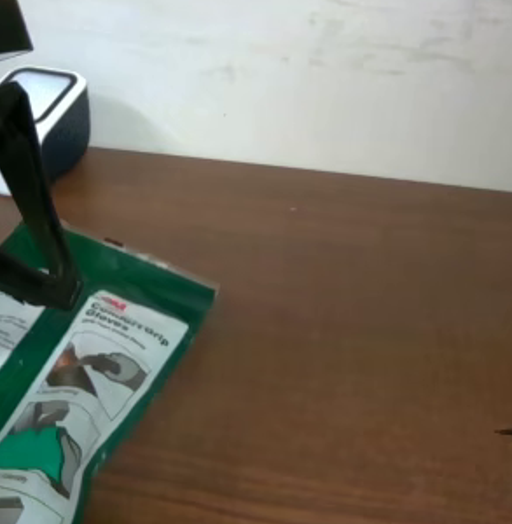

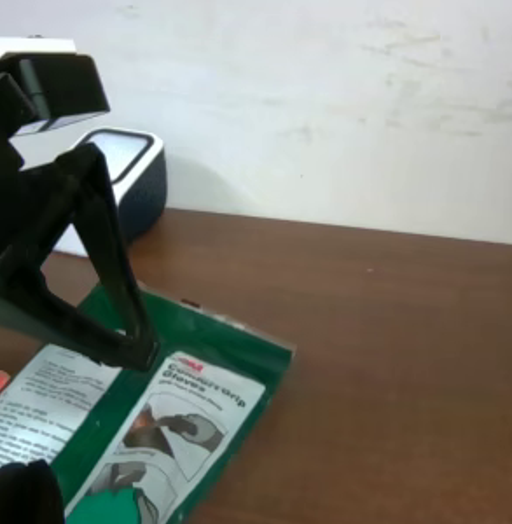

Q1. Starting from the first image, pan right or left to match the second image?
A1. left

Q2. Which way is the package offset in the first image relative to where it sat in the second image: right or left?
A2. left

